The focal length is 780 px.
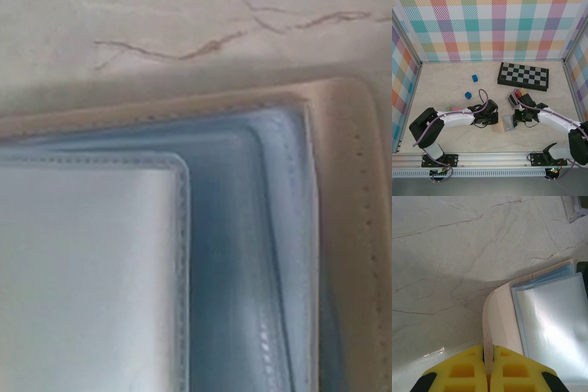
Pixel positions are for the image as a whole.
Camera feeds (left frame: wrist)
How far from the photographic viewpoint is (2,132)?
162 millimetres

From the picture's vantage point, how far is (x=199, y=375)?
13.5 cm

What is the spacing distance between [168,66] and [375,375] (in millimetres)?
66

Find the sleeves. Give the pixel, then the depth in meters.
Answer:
(74, 321), 0.142 meters

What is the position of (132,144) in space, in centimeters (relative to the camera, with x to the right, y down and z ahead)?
(-1.1, -0.9, 14.0)

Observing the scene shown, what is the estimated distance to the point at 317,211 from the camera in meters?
0.132

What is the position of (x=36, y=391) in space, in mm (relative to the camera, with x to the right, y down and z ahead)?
(-29, 36, 152)

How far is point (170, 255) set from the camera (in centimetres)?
13.4

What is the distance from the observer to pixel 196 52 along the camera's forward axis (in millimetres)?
140

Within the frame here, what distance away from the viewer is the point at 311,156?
0.427 ft

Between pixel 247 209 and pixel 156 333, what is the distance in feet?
0.086

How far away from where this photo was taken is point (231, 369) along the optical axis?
0.134 metres

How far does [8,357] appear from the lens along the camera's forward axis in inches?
6.15

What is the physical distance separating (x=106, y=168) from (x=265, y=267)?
32 mm

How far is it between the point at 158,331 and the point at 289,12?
5.8cm
